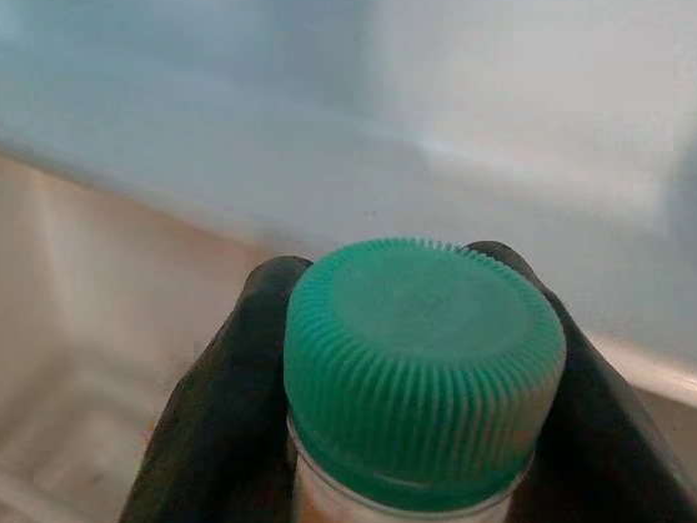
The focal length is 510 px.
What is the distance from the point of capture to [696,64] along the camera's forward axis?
11.4 centimetres

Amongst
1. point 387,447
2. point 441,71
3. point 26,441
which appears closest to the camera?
point 387,447

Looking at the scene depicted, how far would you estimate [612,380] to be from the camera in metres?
0.063

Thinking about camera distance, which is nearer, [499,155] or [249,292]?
[249,292]

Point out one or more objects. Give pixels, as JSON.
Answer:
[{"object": "green cap", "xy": [422, 370]}]

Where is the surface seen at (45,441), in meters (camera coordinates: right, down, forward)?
(-0.186, 0.110, 0.314)

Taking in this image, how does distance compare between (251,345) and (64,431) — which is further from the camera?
(64,431)

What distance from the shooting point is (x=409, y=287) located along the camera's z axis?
6.7 centimetres

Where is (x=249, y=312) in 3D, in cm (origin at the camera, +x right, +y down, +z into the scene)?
(-1.3, 0.7, 6.9)

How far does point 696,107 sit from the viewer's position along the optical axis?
0.387ft

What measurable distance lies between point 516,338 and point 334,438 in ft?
0.081

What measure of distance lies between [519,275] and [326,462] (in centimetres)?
3.5

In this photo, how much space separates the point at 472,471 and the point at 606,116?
0.347 ft

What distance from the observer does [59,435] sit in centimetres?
32.1

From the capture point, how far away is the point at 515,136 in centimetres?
13.9

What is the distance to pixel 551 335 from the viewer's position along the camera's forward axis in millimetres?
63

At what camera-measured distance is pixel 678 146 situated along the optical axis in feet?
0.406

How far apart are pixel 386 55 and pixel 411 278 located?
0.314 ft
